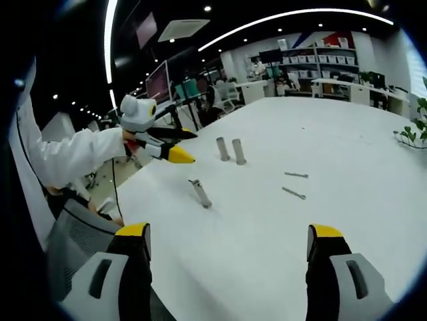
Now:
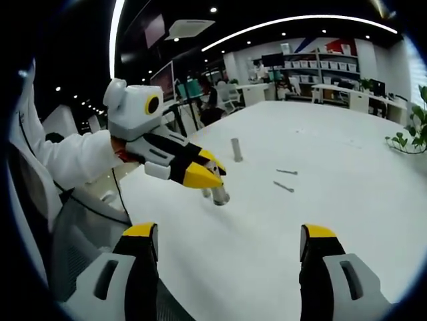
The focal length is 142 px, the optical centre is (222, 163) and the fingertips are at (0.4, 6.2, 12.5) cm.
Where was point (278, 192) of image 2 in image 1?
[288, 198]
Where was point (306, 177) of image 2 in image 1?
[315, 178]
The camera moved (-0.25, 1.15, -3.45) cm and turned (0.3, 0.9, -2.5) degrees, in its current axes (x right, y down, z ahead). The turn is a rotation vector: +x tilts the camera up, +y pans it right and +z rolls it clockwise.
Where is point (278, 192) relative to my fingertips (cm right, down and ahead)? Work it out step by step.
In image 1: (288, 198)
Lens distortion: too large to triangulate
Depth by eye ~ 26.6 cm
Right of the camera ~ 11.4 cm
Down from the camera ~ 5.8 cm
From the fingertips = (right, down, depth) - fingertips = (11.4, 5.8, 26.6) - (0.4, 6.2, 12.5) = (11.0, -0.4, 14.1) cm
If I closed now, would that point be between the fingertips? no
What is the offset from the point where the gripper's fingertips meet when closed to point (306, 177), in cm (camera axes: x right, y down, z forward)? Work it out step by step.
In image 1: (315, 178)
Lens distortion: too large to triangulate
Depth by eye ~ 27.7 cm
Right of the camera ~ 18.9 cm
Down from the camera ~ 3.1 cm
From the fingertips = (right, down, depth) - fingertips = (18.9, 3.1, 27.7) - (0.4, 6.2, 12.5) = (18.5, -3.1, 15.2) cm
If I closed now, would that point be between the fingertips? no
